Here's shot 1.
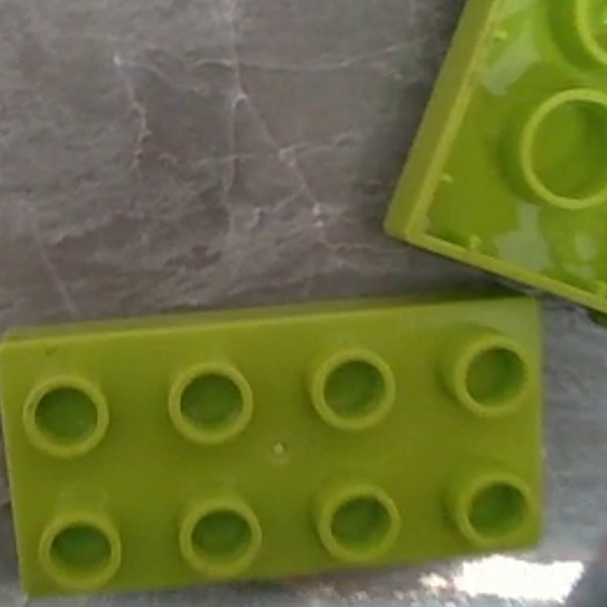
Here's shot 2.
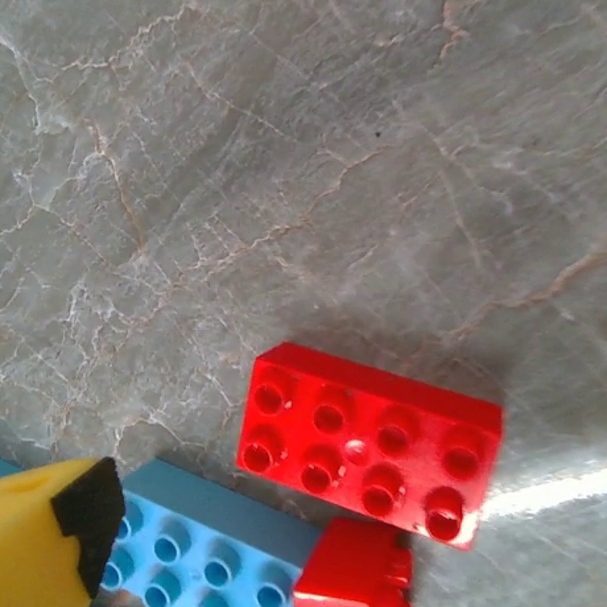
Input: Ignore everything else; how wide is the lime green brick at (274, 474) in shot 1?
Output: 1.3 in.
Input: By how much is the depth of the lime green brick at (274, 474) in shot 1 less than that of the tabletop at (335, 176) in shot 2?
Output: 1.4 in.
